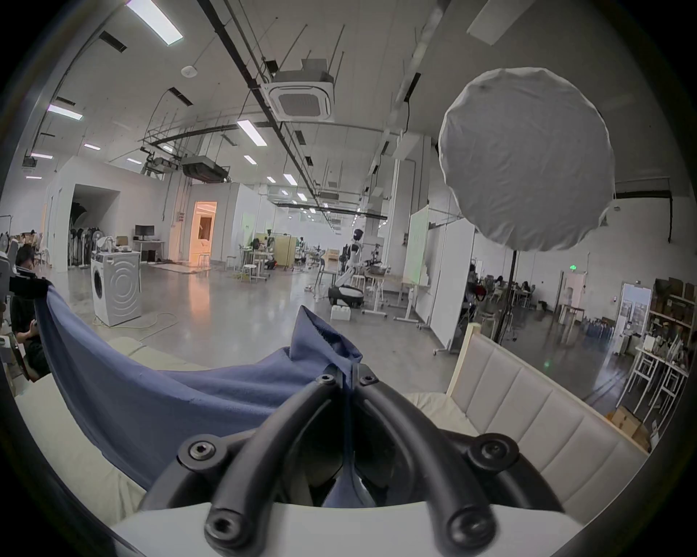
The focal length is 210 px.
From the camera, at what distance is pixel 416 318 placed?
384.0 centimetres

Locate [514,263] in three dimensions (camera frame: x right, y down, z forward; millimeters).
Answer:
(1008, -96, 991)

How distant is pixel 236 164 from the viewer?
6029mm

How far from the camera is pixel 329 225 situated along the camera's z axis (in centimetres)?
710.5

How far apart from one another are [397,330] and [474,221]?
2.617m

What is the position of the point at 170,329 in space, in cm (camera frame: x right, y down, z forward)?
(-214.0, 60.8, 181.6)

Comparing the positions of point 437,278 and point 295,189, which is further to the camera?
point 295,189

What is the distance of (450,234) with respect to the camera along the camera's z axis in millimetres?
2873

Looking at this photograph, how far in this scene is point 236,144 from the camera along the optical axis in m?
5.460

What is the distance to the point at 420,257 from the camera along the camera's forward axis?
3545 mm

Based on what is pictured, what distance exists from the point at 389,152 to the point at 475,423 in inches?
282.43

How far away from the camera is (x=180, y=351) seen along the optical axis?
58.65 inches

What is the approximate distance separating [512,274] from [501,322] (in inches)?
11.82

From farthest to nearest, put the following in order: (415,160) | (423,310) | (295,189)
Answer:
(295,189)
(415,160)
(423,310)

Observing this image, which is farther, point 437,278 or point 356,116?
point 356,116

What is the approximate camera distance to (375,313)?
12.589 ft

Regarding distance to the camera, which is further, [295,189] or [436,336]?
[295,189]

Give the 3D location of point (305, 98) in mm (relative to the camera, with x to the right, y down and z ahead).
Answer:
(-619, -2602, 2185)

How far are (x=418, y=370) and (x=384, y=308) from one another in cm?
236.4

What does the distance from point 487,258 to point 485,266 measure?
0.379 metres

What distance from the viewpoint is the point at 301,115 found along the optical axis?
2.618 meters

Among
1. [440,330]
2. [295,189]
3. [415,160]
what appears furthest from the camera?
[295,189]

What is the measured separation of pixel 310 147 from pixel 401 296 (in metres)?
5.950
